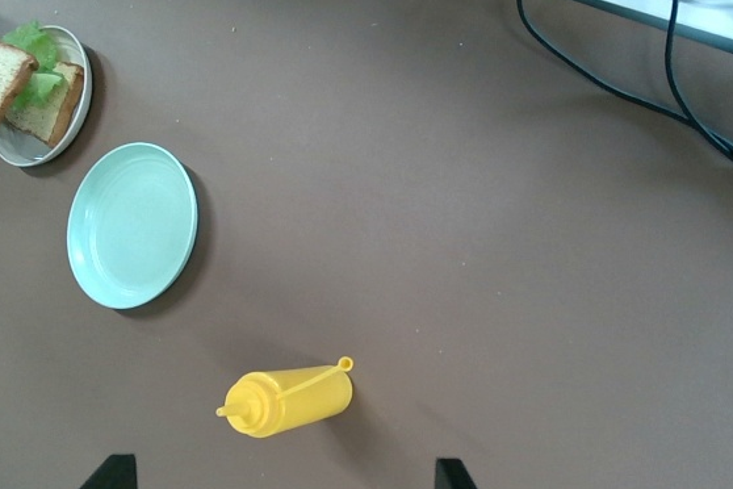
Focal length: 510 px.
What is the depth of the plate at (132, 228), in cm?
60.1
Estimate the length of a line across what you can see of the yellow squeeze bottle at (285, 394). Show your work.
Physical size ≈ 4.4 cm
Opposite edges: (281, 371), (291, 427)
Apparent size = √((291 − 281)² + (427 − 371)²) = 57 px
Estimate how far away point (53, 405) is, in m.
0.652
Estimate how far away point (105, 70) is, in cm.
67.6
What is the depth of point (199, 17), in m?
0.619
